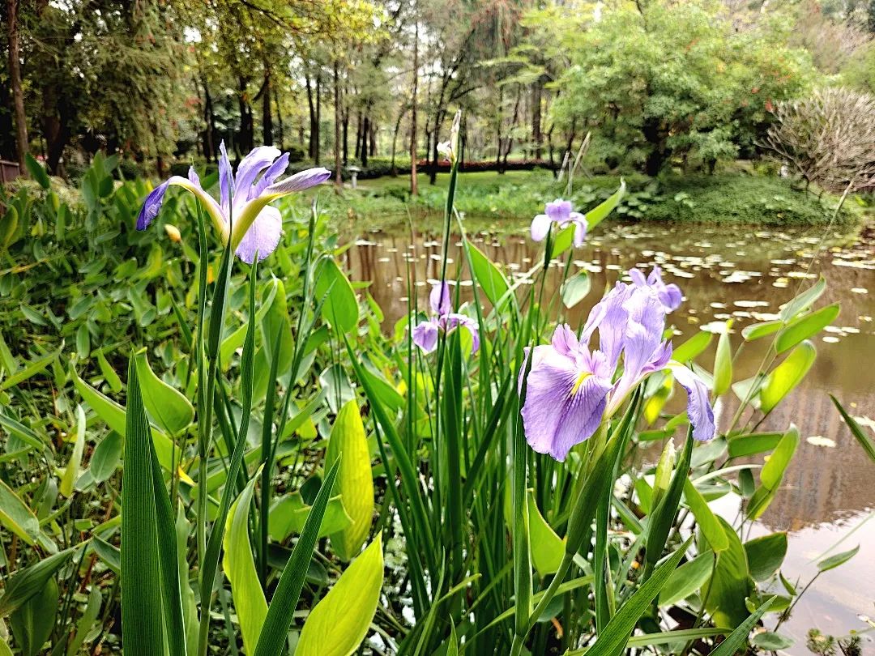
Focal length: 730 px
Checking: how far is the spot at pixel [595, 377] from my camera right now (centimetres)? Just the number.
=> 45.2
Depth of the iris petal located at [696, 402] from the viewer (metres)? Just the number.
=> 0.449
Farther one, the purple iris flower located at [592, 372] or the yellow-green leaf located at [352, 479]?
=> yellow-green leaf
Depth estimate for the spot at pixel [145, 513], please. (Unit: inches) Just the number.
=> 14.6
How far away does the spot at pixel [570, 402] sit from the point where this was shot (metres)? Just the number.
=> 0.448
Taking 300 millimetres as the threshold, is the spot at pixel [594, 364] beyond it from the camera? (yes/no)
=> Yes
